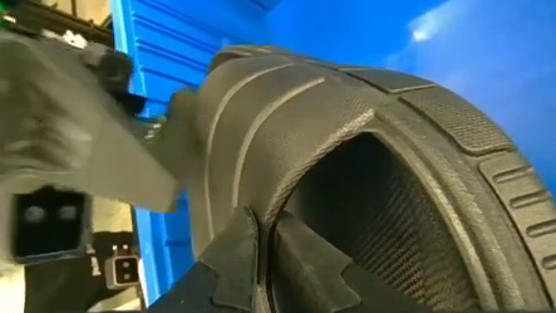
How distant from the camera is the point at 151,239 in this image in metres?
0.306

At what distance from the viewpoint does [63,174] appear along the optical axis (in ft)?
0.446

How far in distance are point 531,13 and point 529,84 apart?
0.060m

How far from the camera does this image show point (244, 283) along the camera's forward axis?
6.7 centimetres

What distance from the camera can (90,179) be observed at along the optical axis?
0.436 ft

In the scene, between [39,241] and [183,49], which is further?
[183,49]

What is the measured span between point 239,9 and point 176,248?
0.320 meters

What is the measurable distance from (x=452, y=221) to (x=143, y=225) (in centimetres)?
27.1

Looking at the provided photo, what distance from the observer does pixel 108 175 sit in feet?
0.431

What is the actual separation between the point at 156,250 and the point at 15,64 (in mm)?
205

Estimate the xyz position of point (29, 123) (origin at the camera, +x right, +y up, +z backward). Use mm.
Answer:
(-89, 12, -136)

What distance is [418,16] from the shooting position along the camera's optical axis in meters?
0.415

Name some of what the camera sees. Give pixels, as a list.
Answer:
- black foam slip-on slide (398, 185)

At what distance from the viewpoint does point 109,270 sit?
585 millimetres

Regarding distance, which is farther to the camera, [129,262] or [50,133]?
[129,262]

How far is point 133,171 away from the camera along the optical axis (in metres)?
0.129

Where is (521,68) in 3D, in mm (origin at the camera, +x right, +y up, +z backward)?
(198, 72, -356)

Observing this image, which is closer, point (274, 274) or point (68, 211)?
point (274, 274)
